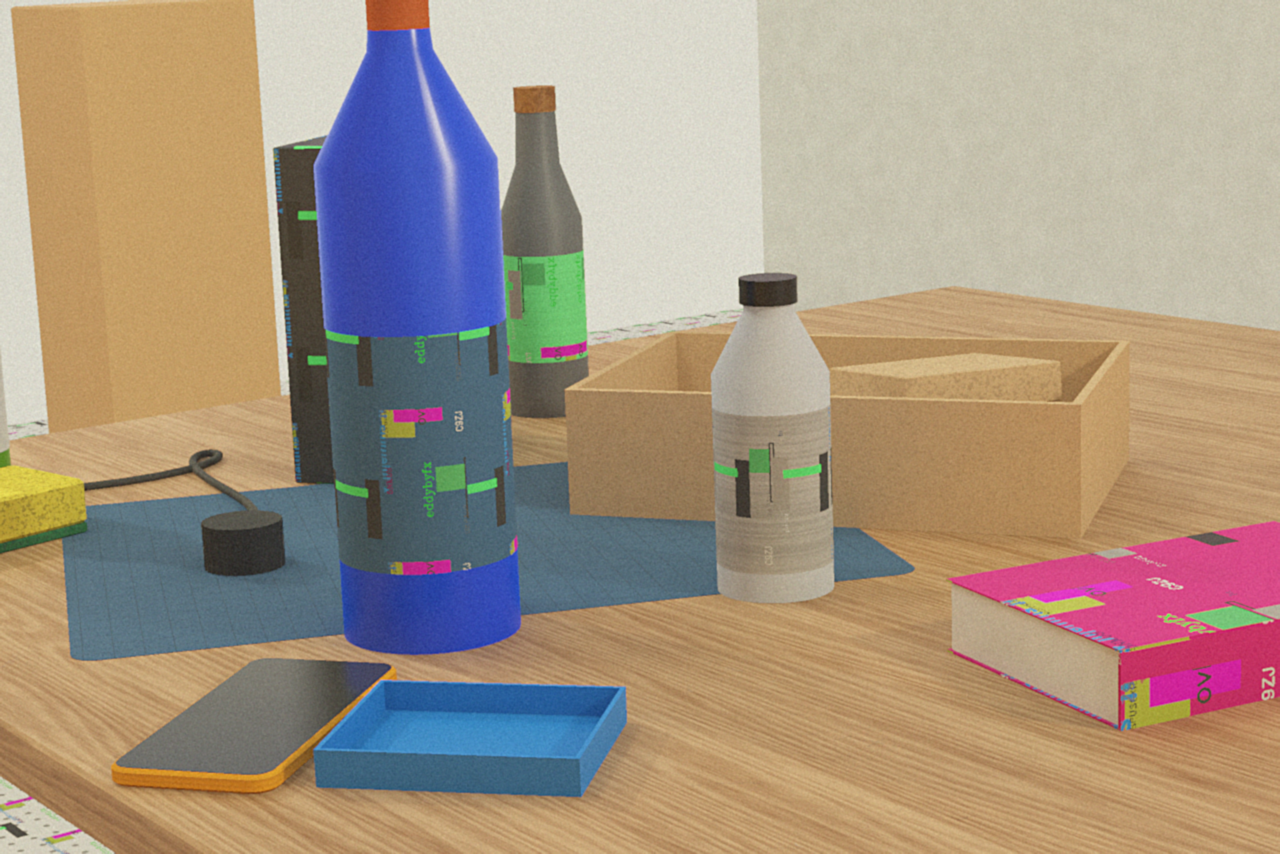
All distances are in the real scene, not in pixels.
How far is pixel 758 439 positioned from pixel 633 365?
30.9 cm

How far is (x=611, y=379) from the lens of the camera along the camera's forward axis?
4.774ft

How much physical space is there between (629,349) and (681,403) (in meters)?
0.58

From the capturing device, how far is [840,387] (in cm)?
143.7

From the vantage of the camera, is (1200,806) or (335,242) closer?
(1200,806)

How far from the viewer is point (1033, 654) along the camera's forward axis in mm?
1061

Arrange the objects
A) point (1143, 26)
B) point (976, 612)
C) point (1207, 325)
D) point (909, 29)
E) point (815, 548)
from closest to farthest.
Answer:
point (976, 612) < point (815, 548) < point (1207, 325) < point (1143, 26) < point (909, 29)

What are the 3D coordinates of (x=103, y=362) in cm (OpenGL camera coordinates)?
(-88.7, 10.7, -394.5)

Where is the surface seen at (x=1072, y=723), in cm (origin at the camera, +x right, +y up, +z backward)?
(18.4, -12.6, -101.7)

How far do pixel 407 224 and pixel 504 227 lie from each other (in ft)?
1.88

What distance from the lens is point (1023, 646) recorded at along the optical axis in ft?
3.50

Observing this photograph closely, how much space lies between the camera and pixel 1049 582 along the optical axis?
110.3cm

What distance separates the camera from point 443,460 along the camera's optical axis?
112.9 cm

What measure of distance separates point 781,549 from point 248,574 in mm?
301

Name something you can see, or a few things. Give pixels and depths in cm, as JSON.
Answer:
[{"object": "bottle", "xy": [416, 353], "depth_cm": 111.7}]

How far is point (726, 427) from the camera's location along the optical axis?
1204 millimetres

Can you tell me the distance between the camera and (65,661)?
3.802 feet

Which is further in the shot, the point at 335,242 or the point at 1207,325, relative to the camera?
the point at 1207,325
